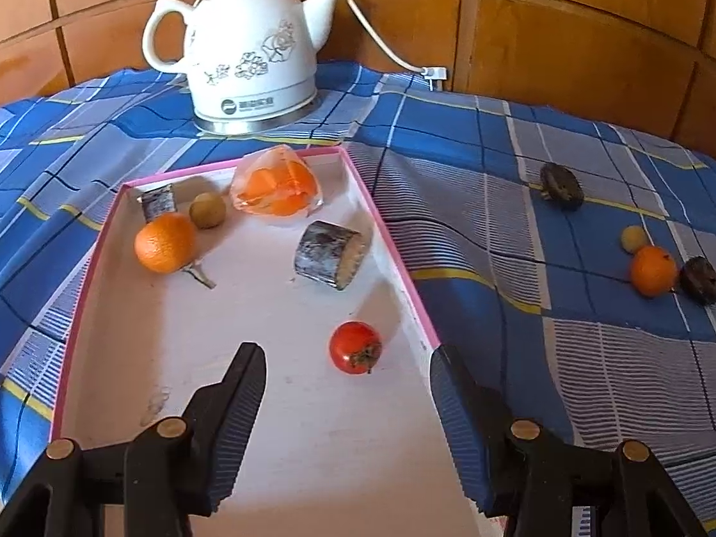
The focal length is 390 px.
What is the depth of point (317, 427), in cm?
17.3
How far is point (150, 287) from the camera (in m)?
0.24
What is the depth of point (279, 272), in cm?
24.8
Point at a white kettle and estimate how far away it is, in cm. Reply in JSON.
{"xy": [251, 46], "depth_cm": 34.4}
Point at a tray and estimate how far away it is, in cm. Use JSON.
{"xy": [347, 517], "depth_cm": 14.0}
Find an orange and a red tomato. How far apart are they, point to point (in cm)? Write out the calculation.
Orange: pixel (166, 245), depth ≈ 22.6 cm
Red tomato: pixel (354, 346), depth ≈ 18.0 cm
Difference across the image ≈ 12.5 cm
Depth difference = 22.6 - 18.0 = 4.6 cm
Distance = √(difference across the image² + depth difference²) = √(12.5² + 4.6²) = 13.3 cm
